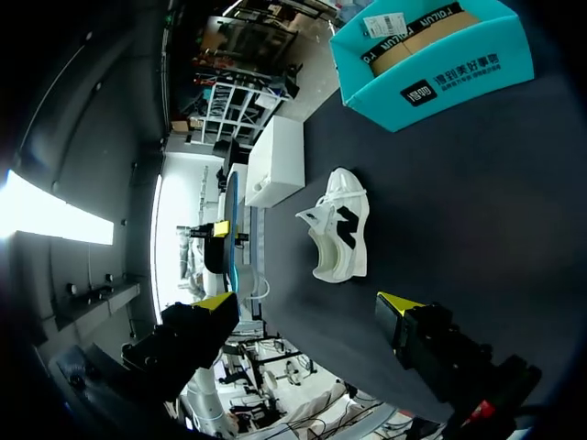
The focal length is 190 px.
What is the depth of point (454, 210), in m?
0.266
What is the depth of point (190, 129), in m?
3.945
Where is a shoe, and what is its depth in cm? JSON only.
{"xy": [337, 219], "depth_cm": 42.9}
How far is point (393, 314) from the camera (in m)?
0.081
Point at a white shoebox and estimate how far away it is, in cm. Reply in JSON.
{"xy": [276, 174], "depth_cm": 65.8}
